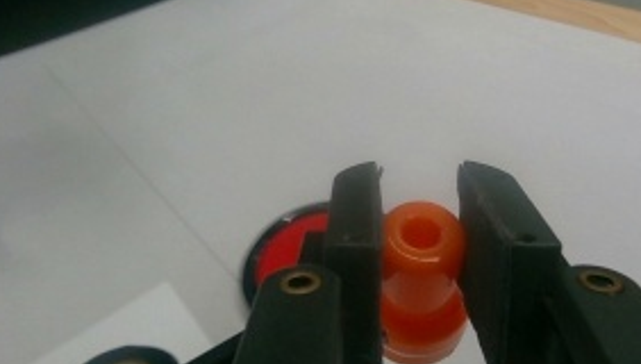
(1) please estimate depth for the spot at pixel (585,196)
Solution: ~0.217 m
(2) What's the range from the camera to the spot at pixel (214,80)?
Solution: ~0.366 m
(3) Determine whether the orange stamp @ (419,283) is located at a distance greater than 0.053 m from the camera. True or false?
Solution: True
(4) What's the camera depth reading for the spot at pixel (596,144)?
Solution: ~0.242 m
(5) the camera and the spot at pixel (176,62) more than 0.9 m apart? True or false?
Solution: False
